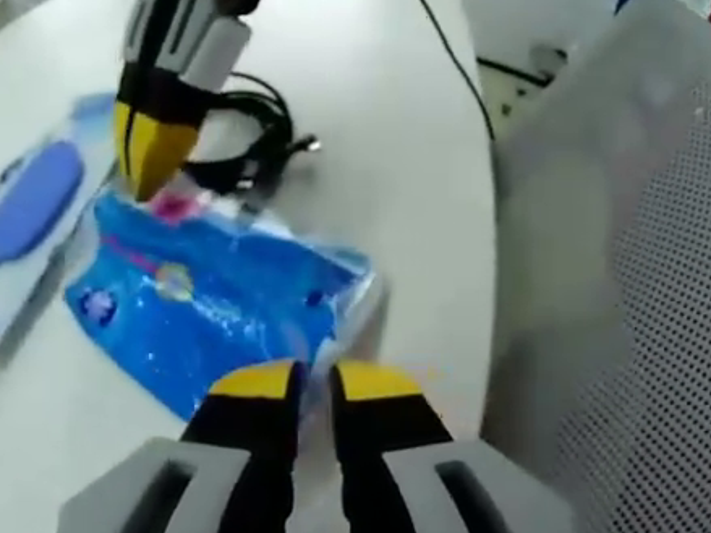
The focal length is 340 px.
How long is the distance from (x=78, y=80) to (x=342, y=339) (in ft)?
1.242

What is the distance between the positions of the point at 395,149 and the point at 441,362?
5.67 inches

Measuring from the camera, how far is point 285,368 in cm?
10.7

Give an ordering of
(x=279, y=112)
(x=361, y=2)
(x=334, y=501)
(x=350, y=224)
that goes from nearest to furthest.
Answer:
1. (x=334, y=501)
2. (x=350, y=224)
3. (x=279, y=112)
4. (x=361, y=2)

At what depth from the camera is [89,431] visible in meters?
0.109

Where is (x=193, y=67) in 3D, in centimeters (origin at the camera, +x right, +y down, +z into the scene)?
(-6.1, -7.5, 10.5)

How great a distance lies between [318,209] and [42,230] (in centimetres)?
17.1

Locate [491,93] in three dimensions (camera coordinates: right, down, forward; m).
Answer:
(0.816, -0.952, 1.687)

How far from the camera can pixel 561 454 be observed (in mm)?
119

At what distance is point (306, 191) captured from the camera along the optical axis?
19.6 cm

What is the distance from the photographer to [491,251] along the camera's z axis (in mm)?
192

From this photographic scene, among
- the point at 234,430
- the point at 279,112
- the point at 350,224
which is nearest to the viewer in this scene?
the point at 234,430

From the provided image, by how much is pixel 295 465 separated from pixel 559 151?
8.80 inches

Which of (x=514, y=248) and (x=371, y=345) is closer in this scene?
(x=371, y=345)

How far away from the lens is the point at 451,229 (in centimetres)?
19.6

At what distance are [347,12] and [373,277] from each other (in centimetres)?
40.3

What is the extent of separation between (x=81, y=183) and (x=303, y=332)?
17.2cm

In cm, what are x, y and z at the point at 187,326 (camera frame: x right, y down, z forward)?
(-7.1, 2.8, 13.3)

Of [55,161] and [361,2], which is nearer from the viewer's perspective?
[55,161]

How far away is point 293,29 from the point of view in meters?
0.319

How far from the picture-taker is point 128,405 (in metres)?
0.121

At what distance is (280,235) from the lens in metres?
0.156
